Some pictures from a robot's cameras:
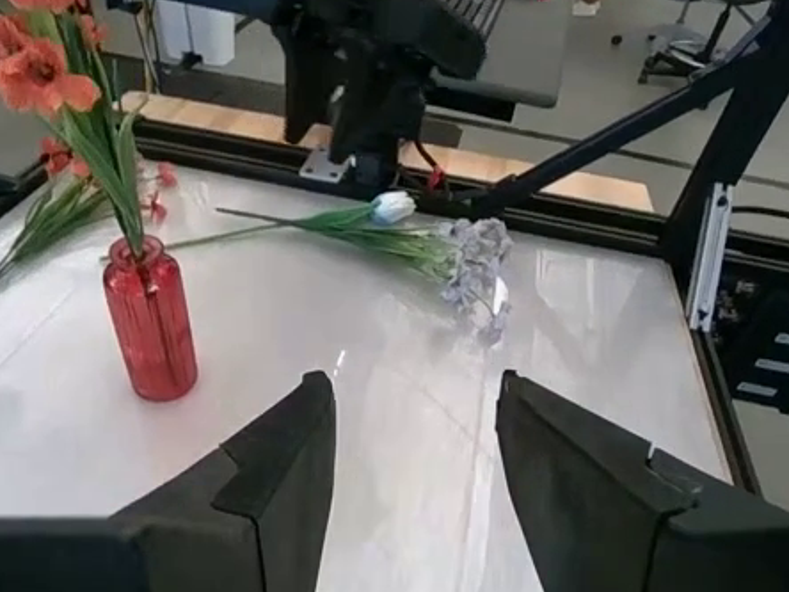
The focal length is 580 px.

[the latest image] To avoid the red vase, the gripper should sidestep right.
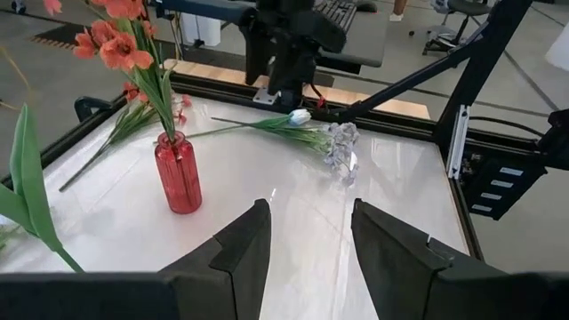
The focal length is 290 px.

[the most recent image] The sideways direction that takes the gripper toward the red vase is left.
